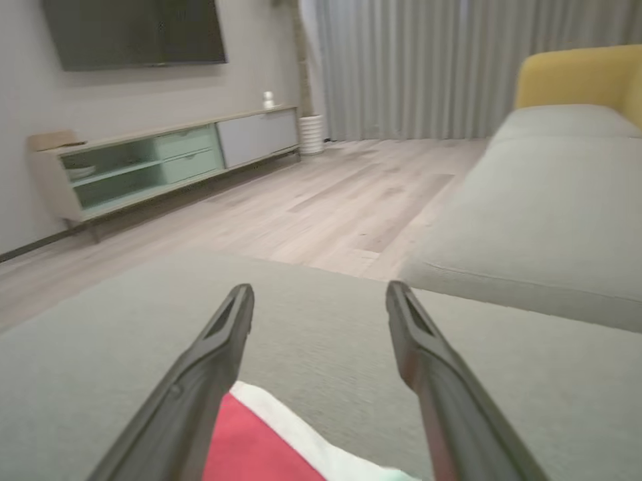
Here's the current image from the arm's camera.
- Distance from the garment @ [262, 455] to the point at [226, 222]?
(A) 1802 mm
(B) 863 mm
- (A)
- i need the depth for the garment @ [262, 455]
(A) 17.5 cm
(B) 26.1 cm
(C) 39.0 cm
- (A)
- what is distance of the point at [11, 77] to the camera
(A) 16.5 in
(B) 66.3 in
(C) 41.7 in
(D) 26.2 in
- (B)
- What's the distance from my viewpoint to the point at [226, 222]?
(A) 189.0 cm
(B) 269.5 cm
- (A)
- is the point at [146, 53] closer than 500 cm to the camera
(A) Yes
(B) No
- (A)
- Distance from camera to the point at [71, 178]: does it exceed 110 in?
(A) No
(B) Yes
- (A)
